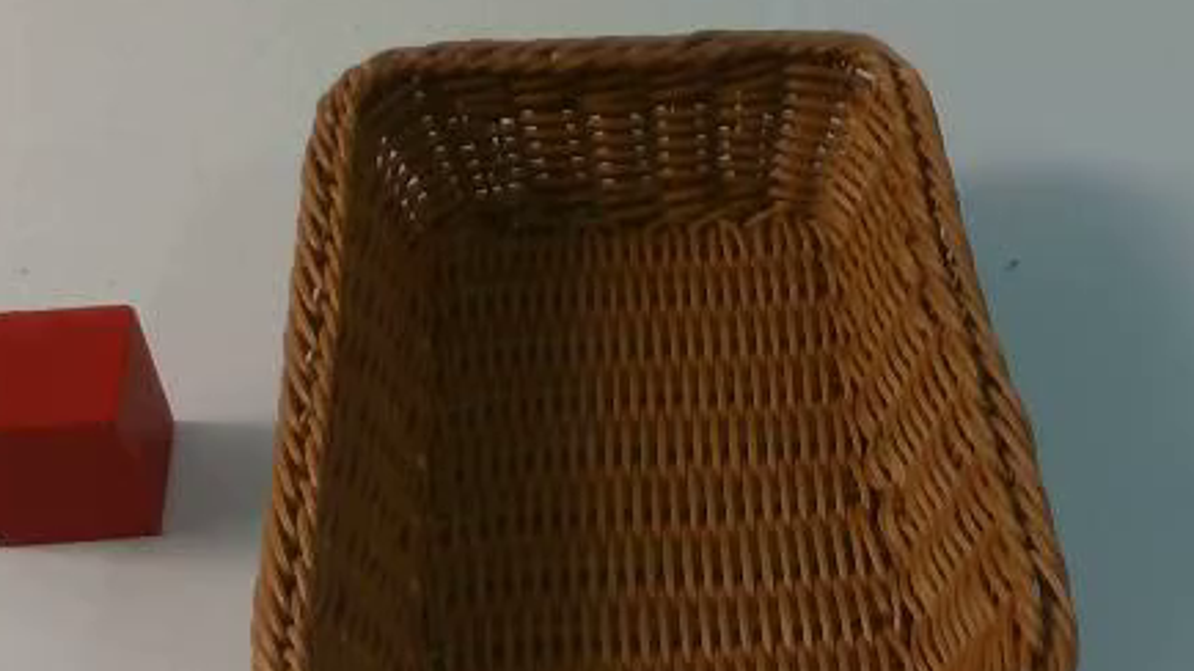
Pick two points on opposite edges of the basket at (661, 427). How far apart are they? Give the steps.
Actual span ≈ 20.7 cm
Opposite edges: (274, 455), (1030, 424)
Apparent span = √((1030 - 274)² + (455 - 424)²) = 757 px
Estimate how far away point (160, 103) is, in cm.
66.8
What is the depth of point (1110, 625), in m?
0.50
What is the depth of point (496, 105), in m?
0.58
